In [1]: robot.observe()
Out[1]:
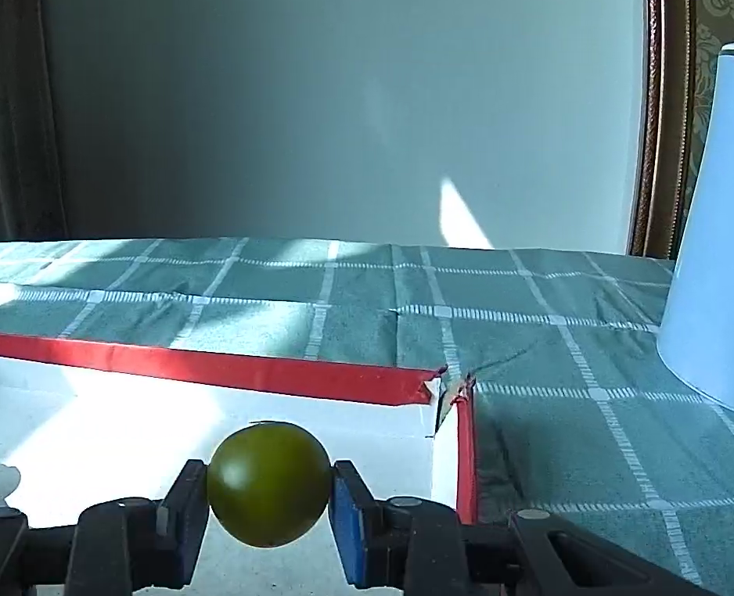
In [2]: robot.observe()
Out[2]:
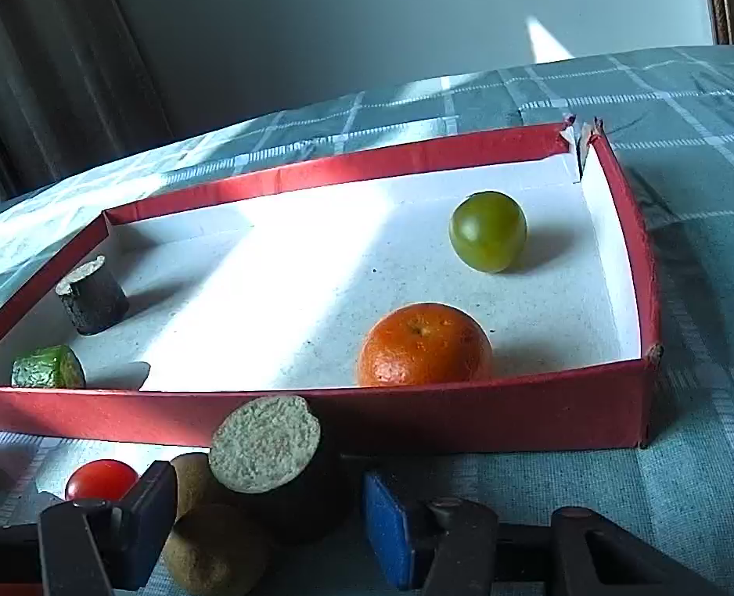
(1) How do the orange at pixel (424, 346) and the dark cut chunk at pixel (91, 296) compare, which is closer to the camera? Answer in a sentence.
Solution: Looking at the orange at pixel (424, 346) and the dark cut chunk at pixel (91, 296), what sits nearer the lens is the orange.
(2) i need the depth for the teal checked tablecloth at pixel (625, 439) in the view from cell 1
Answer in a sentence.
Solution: The camera is separated from the teal checked tablecloth at pixel (625, 439) in the view from cell 1 by 0.294m.
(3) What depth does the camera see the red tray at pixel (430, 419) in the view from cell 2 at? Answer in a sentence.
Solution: From where the picture was taken, the red tray at pixel (430, 419) in the view from cell 2 is about 0.166m away.
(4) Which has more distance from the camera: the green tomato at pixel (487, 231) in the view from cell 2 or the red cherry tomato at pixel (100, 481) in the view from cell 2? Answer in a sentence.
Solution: Between the red cherry tomato at pixel (100, 481) in the view from cell 2 and the green tomato at pixel (487, 231) in the view from cell 2, the more distant from the lens is the green tomato.
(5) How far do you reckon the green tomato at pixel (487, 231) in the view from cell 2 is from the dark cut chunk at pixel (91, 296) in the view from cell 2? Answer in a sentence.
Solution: The distance from the green tomato at pixel (487, 231) in the view from cell 2 to the dark cut chunk at pixel (91, 296) in the view from cell 2 is 0.203m.
